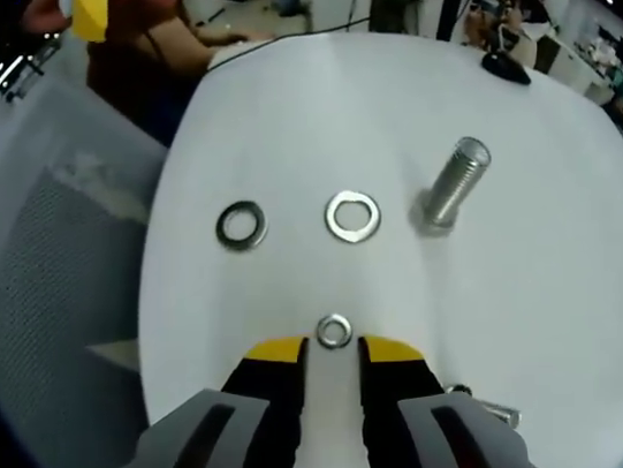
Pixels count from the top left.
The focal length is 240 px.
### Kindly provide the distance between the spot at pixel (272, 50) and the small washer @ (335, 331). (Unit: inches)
14.0 in.

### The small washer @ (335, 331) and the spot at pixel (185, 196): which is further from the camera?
The spot at pixel (185, 196).

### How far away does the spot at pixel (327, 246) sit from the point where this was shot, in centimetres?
14.7 cm.

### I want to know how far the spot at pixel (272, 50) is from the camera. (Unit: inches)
10.8 in.

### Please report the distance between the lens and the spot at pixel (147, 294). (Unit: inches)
5.6 in.

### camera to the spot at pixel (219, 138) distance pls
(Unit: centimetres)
19.7 cm.

